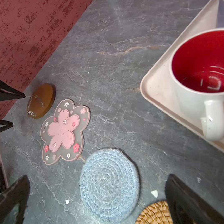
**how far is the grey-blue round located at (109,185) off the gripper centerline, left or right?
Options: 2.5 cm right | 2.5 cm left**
2.5 cm right

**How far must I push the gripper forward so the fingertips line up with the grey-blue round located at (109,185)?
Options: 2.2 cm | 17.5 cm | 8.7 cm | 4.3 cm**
8.7 cm

